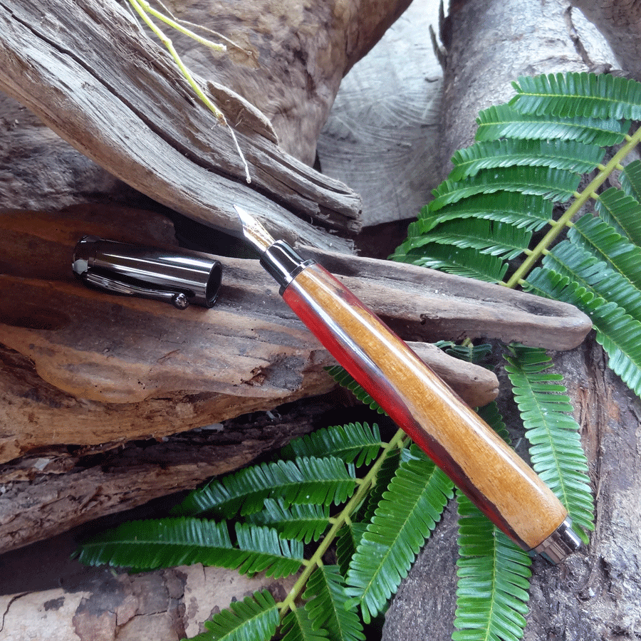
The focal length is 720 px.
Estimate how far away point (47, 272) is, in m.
0.215
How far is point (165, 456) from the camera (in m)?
0.251
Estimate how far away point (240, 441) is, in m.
0.256
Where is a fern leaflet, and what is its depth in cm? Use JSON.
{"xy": [194, 548], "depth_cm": 23.7}
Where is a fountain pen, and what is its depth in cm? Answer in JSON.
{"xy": [419, 399], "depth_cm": 19.0}
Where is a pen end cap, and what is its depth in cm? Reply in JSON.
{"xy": [560, 543], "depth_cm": 18.3}
